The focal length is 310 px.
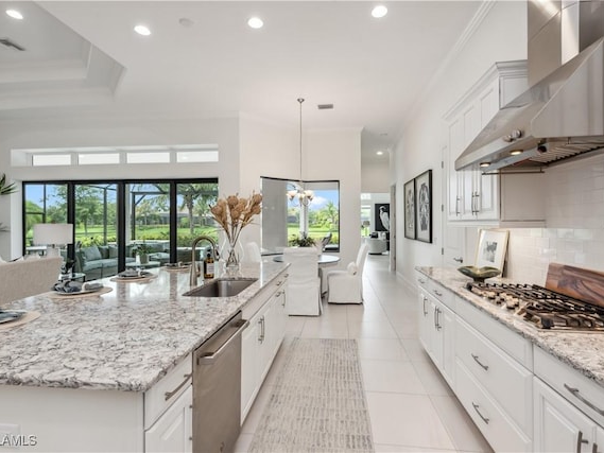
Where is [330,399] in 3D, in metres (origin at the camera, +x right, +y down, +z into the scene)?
(0.22, 1.33, 2.35)

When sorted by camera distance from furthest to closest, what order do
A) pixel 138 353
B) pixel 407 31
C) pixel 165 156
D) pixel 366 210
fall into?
pixel 366 210
pixel 165 156
pixel 407 31
pixel 138 353

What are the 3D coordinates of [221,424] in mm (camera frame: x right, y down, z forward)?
(-390, 960, 1481)

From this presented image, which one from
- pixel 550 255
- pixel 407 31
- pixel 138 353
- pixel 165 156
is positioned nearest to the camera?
pixel 138 353

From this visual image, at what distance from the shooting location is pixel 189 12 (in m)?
3.07

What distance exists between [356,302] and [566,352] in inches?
162

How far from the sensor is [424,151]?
5.20m

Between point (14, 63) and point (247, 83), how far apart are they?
146 inches

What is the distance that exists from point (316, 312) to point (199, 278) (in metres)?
2.39

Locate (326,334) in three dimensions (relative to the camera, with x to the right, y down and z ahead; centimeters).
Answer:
(30, 133, 377)

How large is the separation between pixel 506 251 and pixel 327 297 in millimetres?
3383

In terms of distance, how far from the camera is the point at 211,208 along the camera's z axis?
2.59 meters

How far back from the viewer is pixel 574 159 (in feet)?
6.07

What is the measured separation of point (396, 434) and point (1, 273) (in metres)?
3.94

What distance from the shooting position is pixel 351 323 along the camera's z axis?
4194 mm

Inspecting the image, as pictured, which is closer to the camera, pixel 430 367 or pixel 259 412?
pixel 259 412

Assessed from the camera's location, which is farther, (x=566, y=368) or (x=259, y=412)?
(x=259, y=412)

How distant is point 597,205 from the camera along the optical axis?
172 cm

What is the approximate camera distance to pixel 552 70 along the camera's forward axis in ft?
5.61

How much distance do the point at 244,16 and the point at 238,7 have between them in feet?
0.44

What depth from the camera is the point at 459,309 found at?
2092 mm

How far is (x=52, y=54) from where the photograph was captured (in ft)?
15.0

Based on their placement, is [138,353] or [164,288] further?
[164,288]
